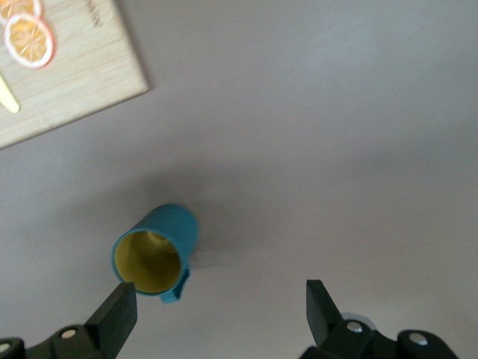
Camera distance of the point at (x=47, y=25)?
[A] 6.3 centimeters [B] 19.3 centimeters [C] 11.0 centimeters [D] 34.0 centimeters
[D] 34.0 centimeters
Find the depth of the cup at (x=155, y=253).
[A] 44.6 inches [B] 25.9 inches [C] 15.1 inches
[C] 15.1 inches
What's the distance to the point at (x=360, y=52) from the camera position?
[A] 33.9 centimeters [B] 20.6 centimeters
[A] 33.9 centimeters
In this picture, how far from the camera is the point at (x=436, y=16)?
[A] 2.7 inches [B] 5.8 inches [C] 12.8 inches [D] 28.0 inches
[C] 12.8 inches
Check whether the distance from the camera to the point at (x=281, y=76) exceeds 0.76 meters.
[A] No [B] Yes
[A] No
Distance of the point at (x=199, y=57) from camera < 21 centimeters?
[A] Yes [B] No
[B] No
